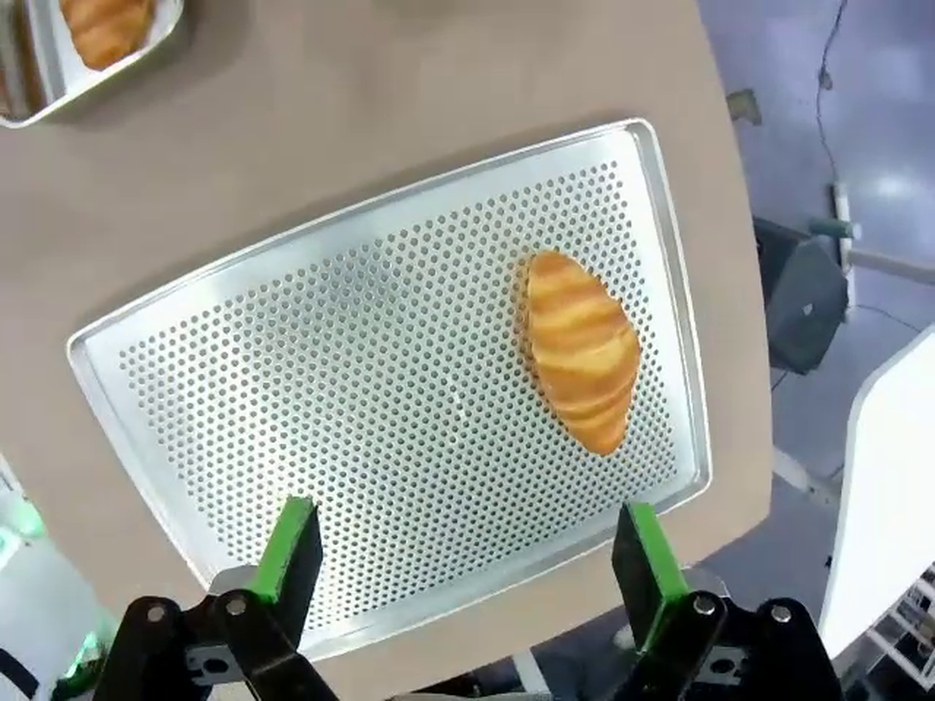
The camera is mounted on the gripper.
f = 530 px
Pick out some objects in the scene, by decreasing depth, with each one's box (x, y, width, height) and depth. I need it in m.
- perforated metal tray: [69, 120, 642, 537], 0.324 m
- golden brown croissant: [527, 251, 113, 205], 0.307 m

